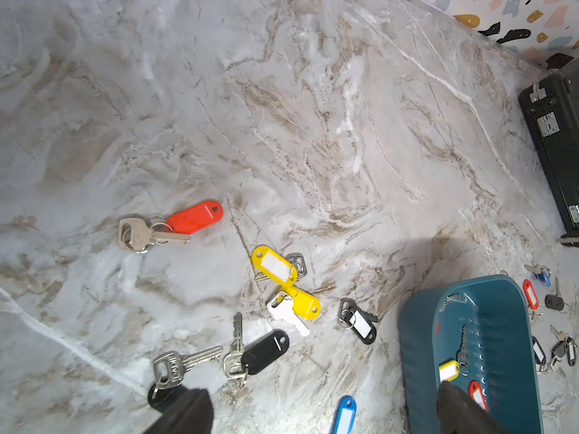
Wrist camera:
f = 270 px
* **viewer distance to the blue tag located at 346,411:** 28cm.
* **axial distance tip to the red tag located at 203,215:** 16cm.
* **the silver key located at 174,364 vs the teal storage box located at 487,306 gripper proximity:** The silver key.
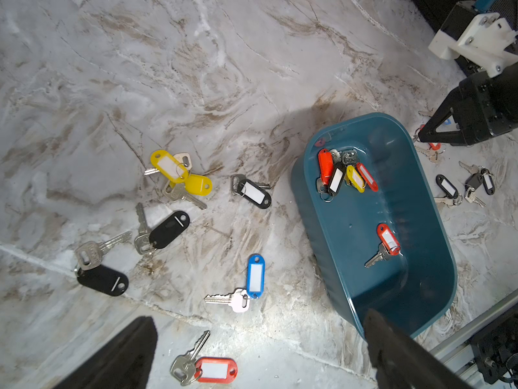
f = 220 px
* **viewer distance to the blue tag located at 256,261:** 27cm.
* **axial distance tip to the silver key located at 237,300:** 12cm.
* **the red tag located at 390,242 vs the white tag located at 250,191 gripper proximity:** The white tag.
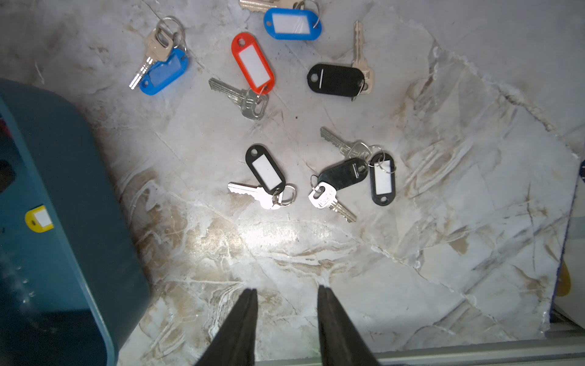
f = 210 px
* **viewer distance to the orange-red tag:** 17cm.
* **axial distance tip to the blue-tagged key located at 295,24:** 13cm.
